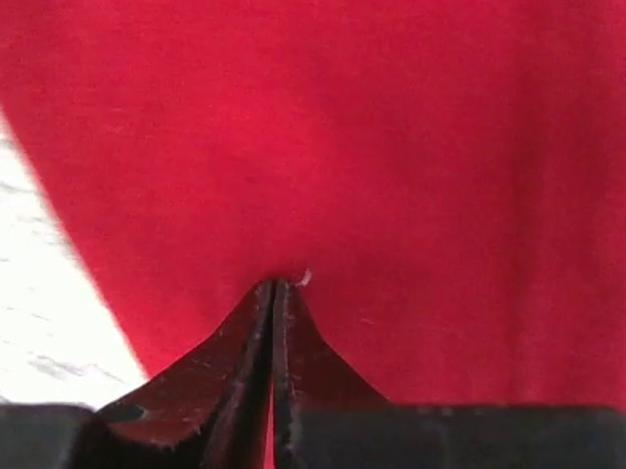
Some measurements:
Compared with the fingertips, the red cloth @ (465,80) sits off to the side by 3.8 centimeters to the right.
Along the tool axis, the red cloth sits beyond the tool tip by 1.8 centimeters.
